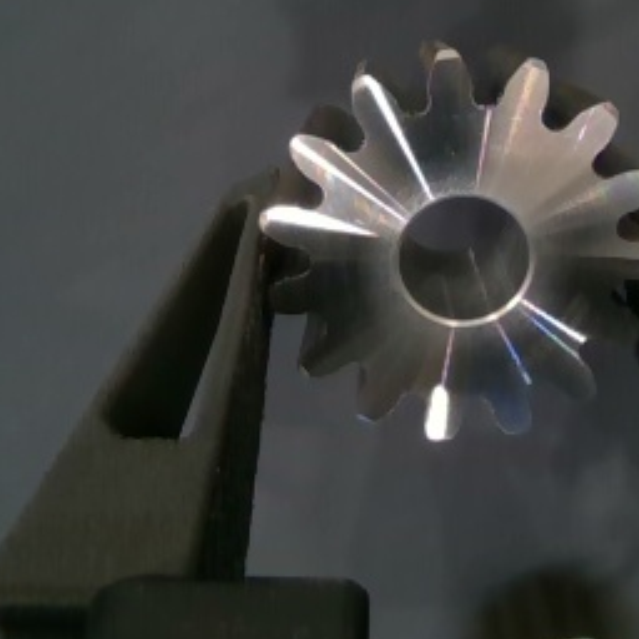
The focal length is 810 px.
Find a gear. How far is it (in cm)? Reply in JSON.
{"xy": [492, 260], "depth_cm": 10.7}
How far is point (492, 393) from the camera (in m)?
0.10
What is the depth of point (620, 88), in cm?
17.5
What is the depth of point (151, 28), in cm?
17.4
